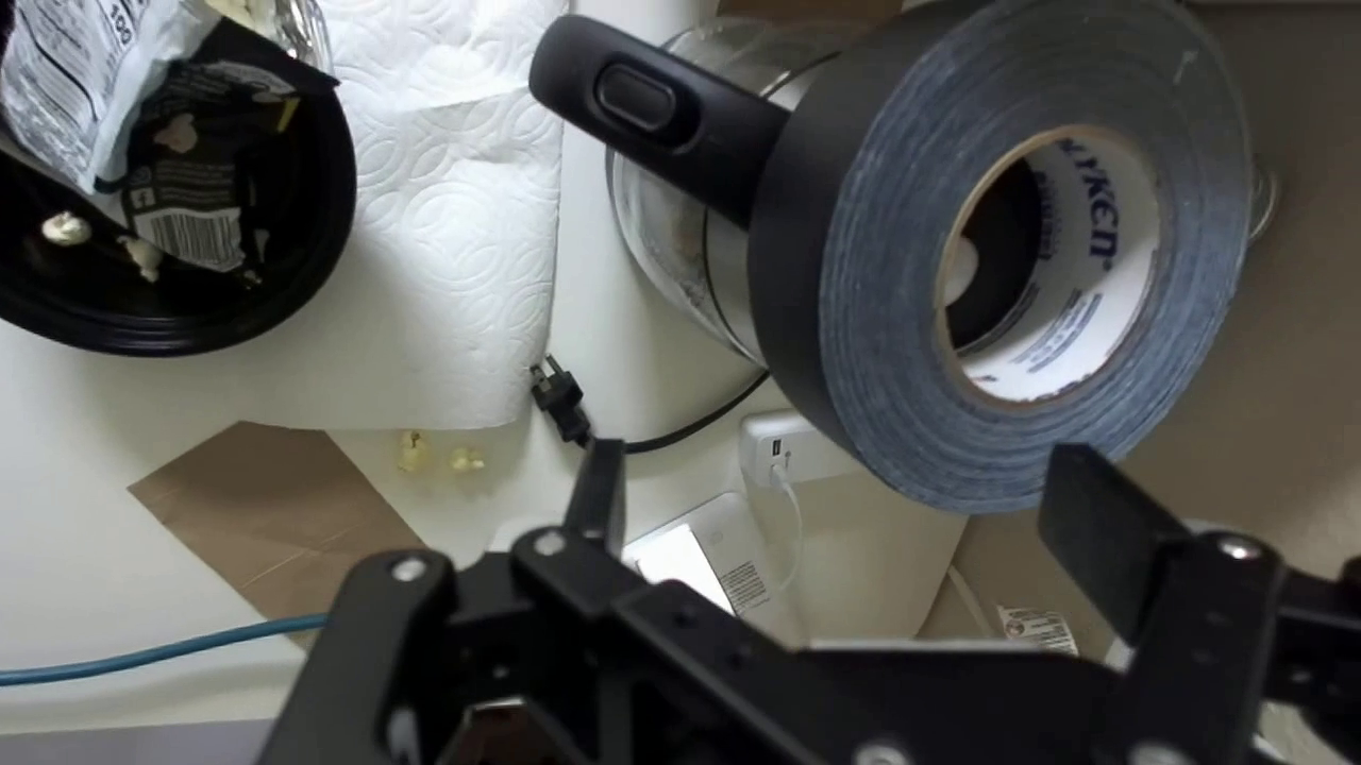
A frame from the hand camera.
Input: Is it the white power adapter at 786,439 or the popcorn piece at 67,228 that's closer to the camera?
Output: the popcorn piece
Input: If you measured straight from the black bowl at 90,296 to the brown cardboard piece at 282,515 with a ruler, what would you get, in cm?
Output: approx. 16.6 cm
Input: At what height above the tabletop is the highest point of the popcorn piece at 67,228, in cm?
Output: approx. 1.6 cm
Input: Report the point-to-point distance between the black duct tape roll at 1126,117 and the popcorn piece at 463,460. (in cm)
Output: approx. 39.6 cm
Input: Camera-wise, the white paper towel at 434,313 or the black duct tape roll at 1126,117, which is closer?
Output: the black duct tape roll
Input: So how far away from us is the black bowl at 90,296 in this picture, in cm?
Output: approx. 37.4 cm
